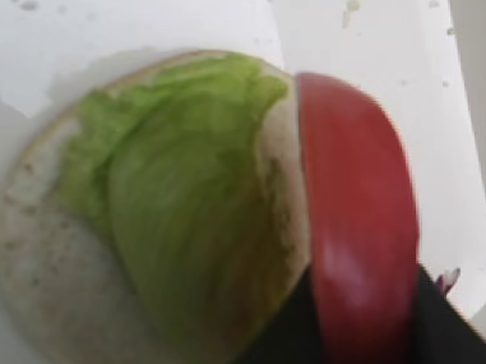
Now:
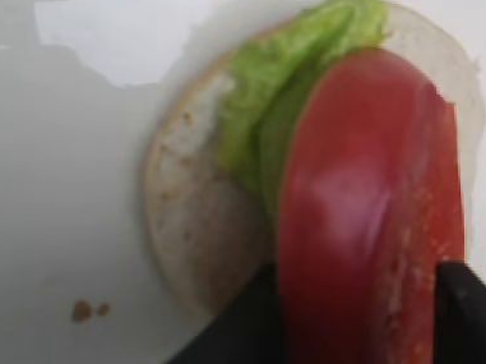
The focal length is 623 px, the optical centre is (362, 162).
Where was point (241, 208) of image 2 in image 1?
[92, 253]
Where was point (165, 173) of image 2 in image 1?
[9, 222]
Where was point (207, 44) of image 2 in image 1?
[55, 97]
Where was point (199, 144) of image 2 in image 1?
[43, 194]
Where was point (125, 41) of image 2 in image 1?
out of view
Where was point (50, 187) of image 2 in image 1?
out of view
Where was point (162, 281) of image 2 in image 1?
[20, 329]
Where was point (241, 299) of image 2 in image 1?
on the gripper
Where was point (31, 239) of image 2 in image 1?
out of view
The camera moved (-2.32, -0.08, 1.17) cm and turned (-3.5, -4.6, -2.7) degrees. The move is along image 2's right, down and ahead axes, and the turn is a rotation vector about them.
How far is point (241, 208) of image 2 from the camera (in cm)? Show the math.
In image 1: (92, 253)
Lens distortion: small
With the camera's turn undone = (92, 253) rotated by (3.5, 4.6, 2.7) degrees = (148, 201)
Parallax in x = 148 - 241 = -93 px
Pixels from centre = 148 - 362 = -214 px
Depth = (focal length × move right - pixels from centre × move ahead) / parallax = (623 × (-2.32) - (-214) × 1.17) / (-93) = (-1445.36 - (-250.38)) / (-93) = -1194.98 / (-93) = 12.8 cm
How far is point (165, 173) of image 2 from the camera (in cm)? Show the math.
In image 1: (9, 222)
Lens distortion: small
With the camera's turn undone = (9, 222) rotated by (3.5, 4.6, 2.7) degrees = (72, 167)
Parallax in x = 72 - 165 = -93 px
Pixels from centre = 72 - 362 = -290 px
Depth = (focal length × move right - pixels from centre × move ahead) / parallax = (623 × (-2.32) - (-290) × 1.17) / (-93) = (-1445.36 - (-339.3)) / (-93) = -1106.06 / (-93) = 11.9 cm
